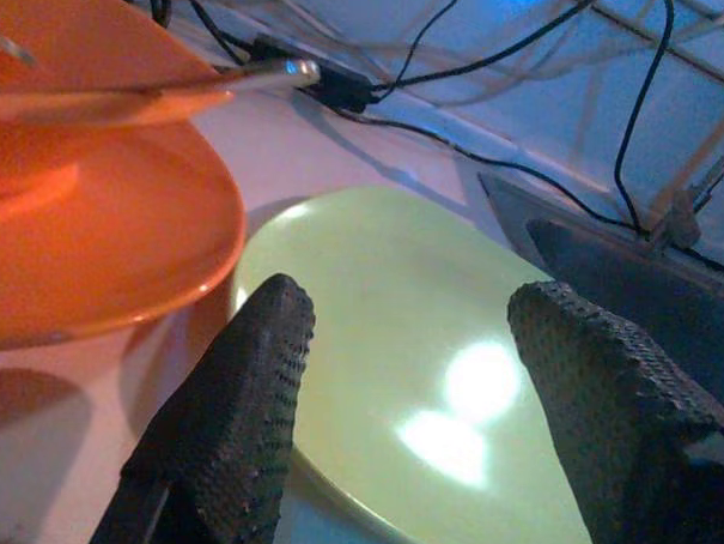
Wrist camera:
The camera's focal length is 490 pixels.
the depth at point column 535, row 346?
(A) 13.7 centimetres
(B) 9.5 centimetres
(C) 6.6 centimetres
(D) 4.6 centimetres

B

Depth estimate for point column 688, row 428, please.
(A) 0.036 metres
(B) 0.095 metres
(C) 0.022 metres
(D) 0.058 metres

D

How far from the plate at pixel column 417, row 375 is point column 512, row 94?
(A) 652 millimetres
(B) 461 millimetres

B

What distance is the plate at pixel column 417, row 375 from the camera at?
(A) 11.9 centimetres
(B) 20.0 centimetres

B

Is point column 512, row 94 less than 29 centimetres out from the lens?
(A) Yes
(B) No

B

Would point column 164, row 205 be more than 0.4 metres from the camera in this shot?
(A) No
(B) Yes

A

